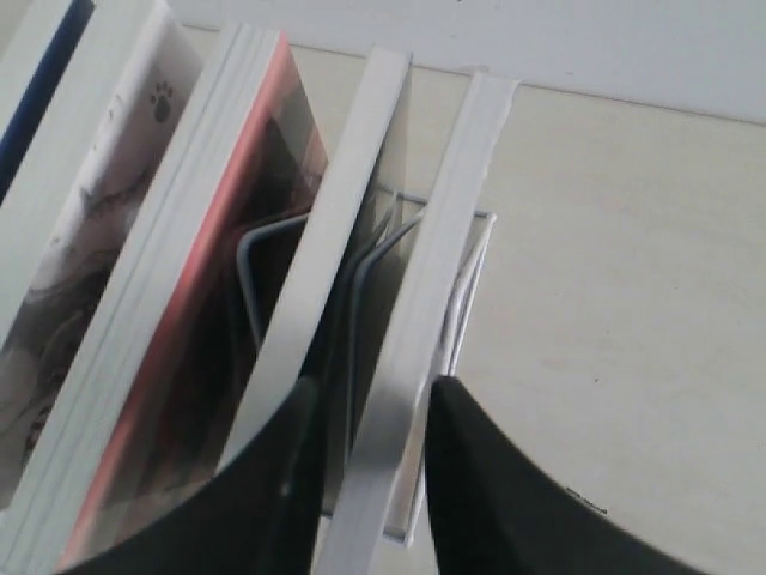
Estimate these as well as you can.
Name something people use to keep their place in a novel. A bookmark
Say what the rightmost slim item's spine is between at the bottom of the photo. The two gripper fingers
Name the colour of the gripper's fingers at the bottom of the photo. The gripper's fingers are black.
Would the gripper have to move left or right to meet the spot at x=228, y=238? left
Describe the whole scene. Several slim items that look like books or cases lean at an angle in a wire rack on a pale surface. Two dark gripper fingers reach in from the bottom, on either side of the rightmost item's pale spine. A plain white area runs along the top edge.
